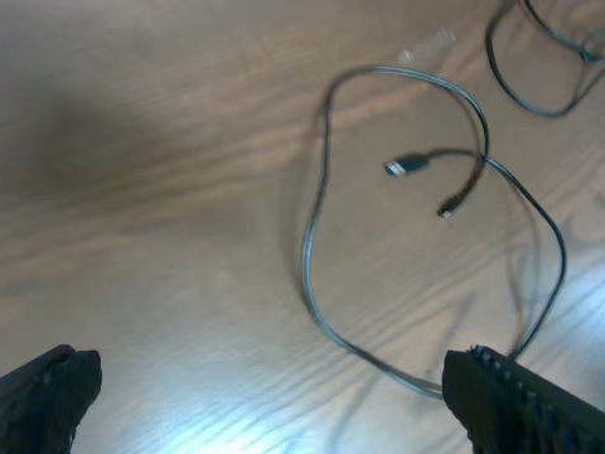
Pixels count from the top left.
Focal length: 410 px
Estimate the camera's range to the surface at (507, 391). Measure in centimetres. The surface at (507, 391) sits about 8.0 centimetres away.
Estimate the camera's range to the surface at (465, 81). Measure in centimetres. The surface at (465, 81) sits about 43.2 centimetres away.
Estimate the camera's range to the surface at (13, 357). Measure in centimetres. The surface at (13, 357) sits about 24.3 centimetres away.
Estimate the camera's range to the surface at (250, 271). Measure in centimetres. The surface at (250, 271) sits about 30.9 centimetres away.
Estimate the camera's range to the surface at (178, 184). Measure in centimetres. The surface at (178, 184) sits about 30.4 centimetres away.
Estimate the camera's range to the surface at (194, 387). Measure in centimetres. The surface at (194, 387) sits about 27.7 centimetres away.
